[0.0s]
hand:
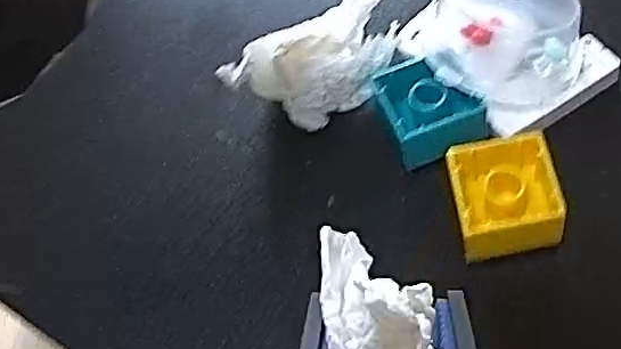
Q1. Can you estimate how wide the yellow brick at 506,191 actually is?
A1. About 3.4 cm

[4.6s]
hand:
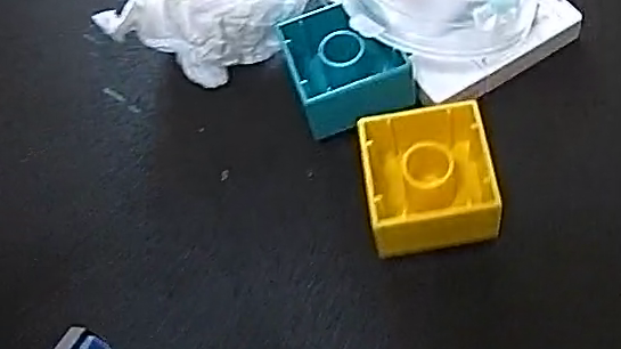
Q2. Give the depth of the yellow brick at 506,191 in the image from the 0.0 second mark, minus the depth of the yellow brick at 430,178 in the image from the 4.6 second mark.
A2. 3.8 cm

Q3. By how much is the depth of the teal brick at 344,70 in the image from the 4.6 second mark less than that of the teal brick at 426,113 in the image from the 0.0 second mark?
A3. 4.3 cm

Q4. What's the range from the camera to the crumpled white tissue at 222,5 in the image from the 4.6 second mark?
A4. About 20.0 cm

